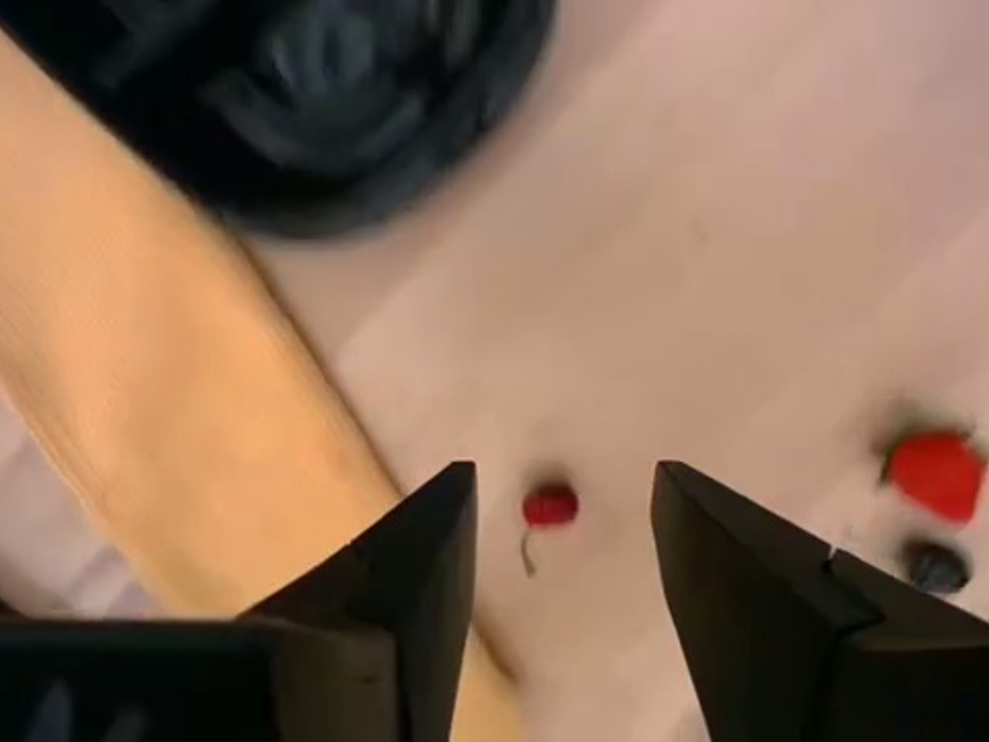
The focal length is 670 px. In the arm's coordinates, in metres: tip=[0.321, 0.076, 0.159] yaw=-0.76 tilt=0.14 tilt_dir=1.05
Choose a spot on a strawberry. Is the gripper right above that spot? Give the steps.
Strawberry: pixel (938, 475)
Going straight down, the gripper lands at: (528, 339)
Gap right in the picture: about 0.162 m
Gap up in the picture: about -0.053 m
Picture right, in the arm's axes = (cos(yaw), sin(yaw)) = (cos(-0.76), sin(-0.76)) = (0.725, -0.689)
Picture up, in the arm's axes = (-sin(yaw), cos(yaw)) = (0.689, 0.725)
Move = gap right * picture right + gap up * picture up = 0.162 * (0.725, -0.689) + (-0.053) * (0.689, 0.725) = (0.081, -0.150) m
New position = tip + move = (0.321, 0.076) + (0.081, -0.150) = (0.402, -0.074) m
Length of the move = sqrt(0.081^2 + (-0.150)^2) = 0.170 m
Lined up (within 0.02 m)? 0.170 >= 0.02, so no
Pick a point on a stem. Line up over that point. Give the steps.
Stem: pixel (526, 555)
Going straight down, the gripper lands at: (528, 339)
Gap right in the picture: about 0.000 m
Gap up in the picture: about -0.095 m
Picture right, in the arm's axes = (cos(yaw), sin(yaw)) = (cos(-0.76), sin(-0.76)) = (0.725, -0.689)
Picture up, in the arm's axes = (-sin(yaw), cos(yaw)) = (0.689, 0.725)
Move = gap right * picture right + gap up * picture up = 0.000 * (0.725, -0.689) + (-0.095) * (0.689, 0.725) = (-0.065, -0.069) m
New position = tip + move = (0.321, 0.076) + (-0.065, -0.069) = (0.256, 0.007) m
Length of the move = sqrt((-0.065)^2 + (-0.069)^2) = 0.095 m
Already lined up (within 0.02 m)? 0.095 >= 0.02, so no
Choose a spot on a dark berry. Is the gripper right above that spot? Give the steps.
Dark berry: pixel (938, 565)
Going straight down, the gripper lands at: (528, 339)
Gap right in the picture: about 0.170 m
Gap up in the picture: about -0.093 m
Picture right, in the arm's axes = (cos(yaw), sin(yaw)) = (cos(-0.76), sin(-0.76)) = (0.725, -0.689)
Picture up, in the arm's axes = (-sin(yaw), cos(yaw)) = (0.689, 0.725)
Move = gap right * picture right + gap up * picture up = 0.170 * (0.725, -0.689) + (-0.093) * (0.689, 0.725) = (0.059, -0.185) m
New position = tip + move = (0.321, 0.076) + (0.059, -0.185) = (0.380, -0.109) m
Length of the move = sqrt(0.059^2 + (-0.185)^2) = 0.194 m
Lined up (within 0.02 m)? 0.194 >= 0.02, so no
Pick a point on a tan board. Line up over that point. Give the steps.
Tan board: pixel (132, 353)
Going straight down, the gripper lands at: (528, 339)
Gap right in the picture: about -0.152 m
Gap up in the picture: about -0.001 m
Picture right, in the arm's axes = (cos(yaw), sin(yaw)) = (cos(-0.76), sin(-0.76)) = (0.725, -0.689)
Picture up, in the arm's axes = (-sin(yaw), cos(yaw)) = (0.689, 0.725)
Move = gap right * picture right + gap up * picture up = -0.152 * (0.725, -0.689) + (-0.001) * (0.689, 0.725) = (-0.111, 0.104) m
New position = tip + move = (0.321, 0.076) + (-0.111, 0.104) = (0.210, 0.180) m
Length of the move = sqrt((-0.111)^2 + 0.104^2) = 0.152 m
Already lined up (within 0.02 m)? 0.152 >= 0.02, so no
